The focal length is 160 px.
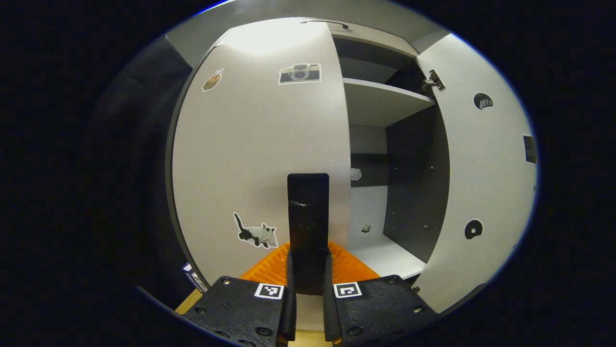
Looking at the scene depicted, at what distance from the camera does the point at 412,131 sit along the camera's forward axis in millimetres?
319

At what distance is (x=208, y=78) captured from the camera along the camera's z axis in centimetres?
16.4

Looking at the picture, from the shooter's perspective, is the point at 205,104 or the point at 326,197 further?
the point at 205,104

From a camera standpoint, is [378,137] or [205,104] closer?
[205,104]

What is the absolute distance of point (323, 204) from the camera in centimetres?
11.2

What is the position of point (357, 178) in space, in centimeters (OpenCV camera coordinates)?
(16.4, 1.0, 48.3)

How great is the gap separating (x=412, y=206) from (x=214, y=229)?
0.44m

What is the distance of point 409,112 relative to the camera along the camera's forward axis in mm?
296

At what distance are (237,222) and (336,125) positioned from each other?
16.4cm

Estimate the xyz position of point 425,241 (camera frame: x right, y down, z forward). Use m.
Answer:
(0.279, 0.177, 0.253)

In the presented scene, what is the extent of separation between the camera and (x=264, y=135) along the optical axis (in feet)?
0.51

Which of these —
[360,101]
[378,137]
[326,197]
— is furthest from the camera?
[378,137]

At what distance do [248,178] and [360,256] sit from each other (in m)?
0.39

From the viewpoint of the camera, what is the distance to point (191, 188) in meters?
0.17

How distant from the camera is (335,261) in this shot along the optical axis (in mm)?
102

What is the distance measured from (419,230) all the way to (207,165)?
0.46 meters

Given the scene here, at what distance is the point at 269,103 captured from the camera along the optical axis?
15.5cm

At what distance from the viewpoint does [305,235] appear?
0.11 m

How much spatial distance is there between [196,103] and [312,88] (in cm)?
17.8

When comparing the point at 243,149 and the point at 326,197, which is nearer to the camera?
the point at 326,197

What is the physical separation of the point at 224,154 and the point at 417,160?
1.314 ft

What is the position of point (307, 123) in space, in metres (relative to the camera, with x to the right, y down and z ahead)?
(0.000, -0.061, 0.150)

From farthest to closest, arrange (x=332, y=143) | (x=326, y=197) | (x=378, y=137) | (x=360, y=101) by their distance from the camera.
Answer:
(x=378, y=137)
(x=360, y=101)
(x=332, y=143)
(x=326, y=197)
